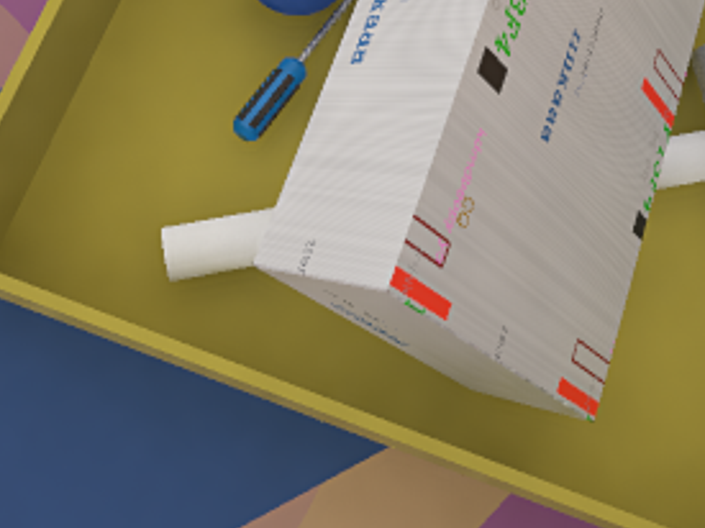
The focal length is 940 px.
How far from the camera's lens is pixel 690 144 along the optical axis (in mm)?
459

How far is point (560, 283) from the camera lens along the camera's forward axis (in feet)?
1.236

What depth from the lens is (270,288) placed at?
17.71 inches

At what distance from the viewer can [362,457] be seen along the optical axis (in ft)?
1.457

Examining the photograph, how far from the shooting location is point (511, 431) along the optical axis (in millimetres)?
451

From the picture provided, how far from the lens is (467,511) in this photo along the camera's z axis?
44.6 cm

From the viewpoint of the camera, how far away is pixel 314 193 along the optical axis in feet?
1.096

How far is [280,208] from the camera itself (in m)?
0.342

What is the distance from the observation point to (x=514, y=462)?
0.448 meters
